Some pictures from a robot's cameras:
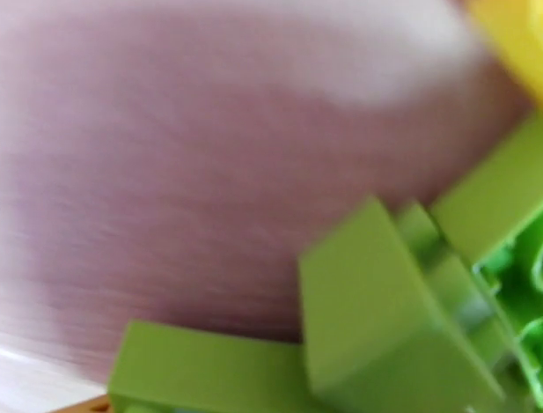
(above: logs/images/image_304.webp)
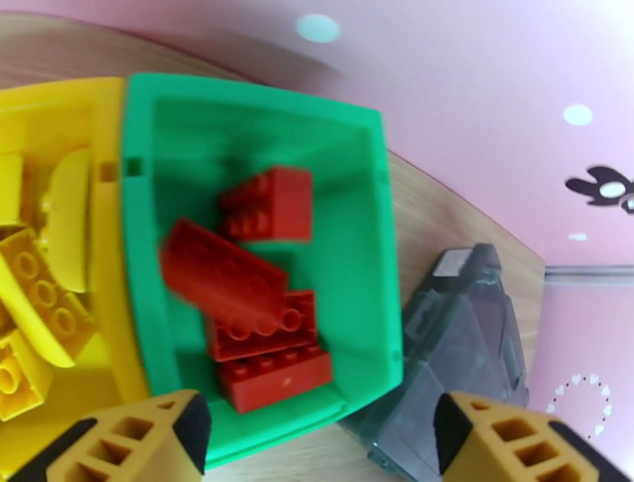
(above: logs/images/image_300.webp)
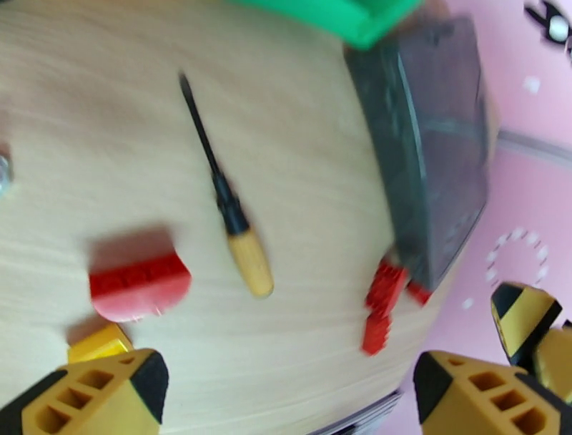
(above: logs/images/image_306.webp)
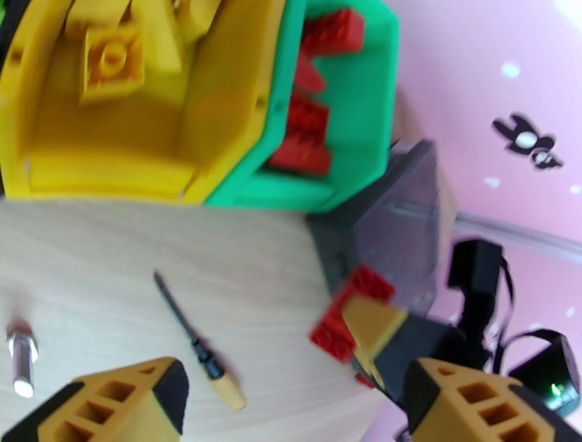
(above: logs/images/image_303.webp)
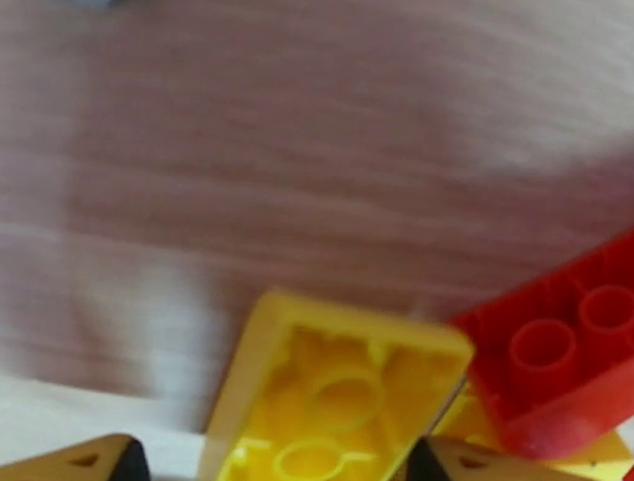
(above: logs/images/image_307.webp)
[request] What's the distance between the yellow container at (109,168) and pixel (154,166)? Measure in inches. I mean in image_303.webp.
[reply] Approx. 0.9 inches
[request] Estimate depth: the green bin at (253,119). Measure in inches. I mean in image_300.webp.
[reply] Approx. 5.0 inches
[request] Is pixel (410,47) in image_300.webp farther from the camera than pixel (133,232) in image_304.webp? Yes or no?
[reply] Yes
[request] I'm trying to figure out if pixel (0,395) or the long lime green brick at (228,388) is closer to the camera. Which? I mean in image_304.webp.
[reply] The long lime green brick at (228,388)
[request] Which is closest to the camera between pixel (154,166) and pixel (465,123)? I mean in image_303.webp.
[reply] Pixel (154,166)
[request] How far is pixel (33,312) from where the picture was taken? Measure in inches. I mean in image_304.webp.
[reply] Approx. 3.3 inches
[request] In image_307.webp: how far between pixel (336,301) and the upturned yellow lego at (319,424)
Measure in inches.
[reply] Approx. 0.9 inches
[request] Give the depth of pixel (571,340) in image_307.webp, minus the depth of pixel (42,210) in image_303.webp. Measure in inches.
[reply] -1.7 inches
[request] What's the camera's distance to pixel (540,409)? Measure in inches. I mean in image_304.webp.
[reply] Approx. 2.6 inches
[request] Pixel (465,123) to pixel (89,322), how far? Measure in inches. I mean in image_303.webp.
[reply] Approx. 19.0 inches
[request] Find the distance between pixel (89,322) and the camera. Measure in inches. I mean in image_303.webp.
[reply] Approx. 6.4 inches
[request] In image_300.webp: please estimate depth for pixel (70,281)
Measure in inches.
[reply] Approx. 4.3 inches
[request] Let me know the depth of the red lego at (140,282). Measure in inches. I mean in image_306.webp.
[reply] Approx. 6.1 inches
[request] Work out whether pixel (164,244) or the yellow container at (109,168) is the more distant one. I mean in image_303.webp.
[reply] Pixel (164,244)
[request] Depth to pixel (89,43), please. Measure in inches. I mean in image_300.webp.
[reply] Approx. 5.2 inches
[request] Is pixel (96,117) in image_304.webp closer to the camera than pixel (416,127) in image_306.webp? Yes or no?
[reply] Yes
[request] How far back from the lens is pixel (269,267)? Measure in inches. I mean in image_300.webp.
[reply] Approx. 6.4 inches
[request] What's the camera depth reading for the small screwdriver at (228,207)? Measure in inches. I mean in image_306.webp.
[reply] Approx. 7.4 inches
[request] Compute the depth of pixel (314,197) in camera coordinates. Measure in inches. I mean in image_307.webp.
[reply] Approx. 3.4 inches
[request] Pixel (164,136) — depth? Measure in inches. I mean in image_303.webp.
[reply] Approx. 6.9 inches
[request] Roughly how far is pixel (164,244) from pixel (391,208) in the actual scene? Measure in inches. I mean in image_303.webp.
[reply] Approx. 8.1 inches
